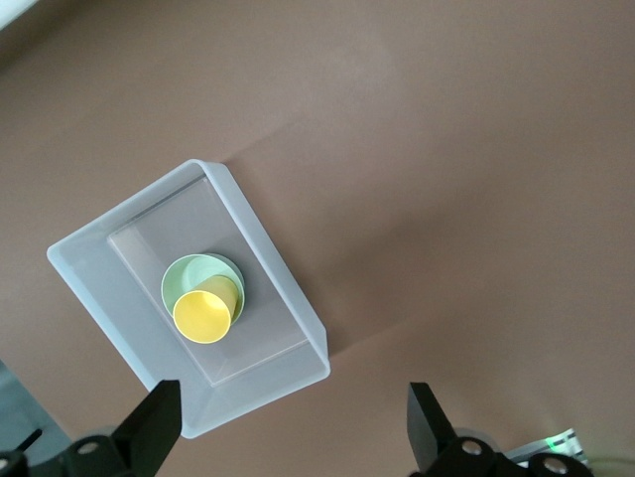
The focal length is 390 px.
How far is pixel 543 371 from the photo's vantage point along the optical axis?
0.594 m

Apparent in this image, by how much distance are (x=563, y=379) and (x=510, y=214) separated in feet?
0.933

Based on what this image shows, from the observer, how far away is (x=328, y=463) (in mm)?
668

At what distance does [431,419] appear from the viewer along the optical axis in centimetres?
11.9

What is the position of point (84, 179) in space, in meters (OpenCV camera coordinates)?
(-0.346, -0.093, 0.560)

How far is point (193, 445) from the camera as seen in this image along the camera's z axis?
2.224ft

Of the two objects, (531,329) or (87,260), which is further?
(531,329)

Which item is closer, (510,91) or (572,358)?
(510,91)

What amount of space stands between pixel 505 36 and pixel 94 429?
2.924 feet

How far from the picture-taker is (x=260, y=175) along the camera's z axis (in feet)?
1.779

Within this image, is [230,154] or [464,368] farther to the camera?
[464,368]

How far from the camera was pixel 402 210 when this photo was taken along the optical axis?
21.32 inches

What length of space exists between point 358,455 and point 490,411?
0.766 ft

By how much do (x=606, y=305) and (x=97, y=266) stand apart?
740mm

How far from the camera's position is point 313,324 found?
0.542 metres

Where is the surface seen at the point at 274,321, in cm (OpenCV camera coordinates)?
(-7.2, 12.3, 60.3)

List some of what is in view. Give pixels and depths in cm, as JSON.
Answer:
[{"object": "cup", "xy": [206, 314], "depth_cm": 52.0}, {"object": "bowl", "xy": [194, 273], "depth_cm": 58.7}]

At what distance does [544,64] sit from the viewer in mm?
480
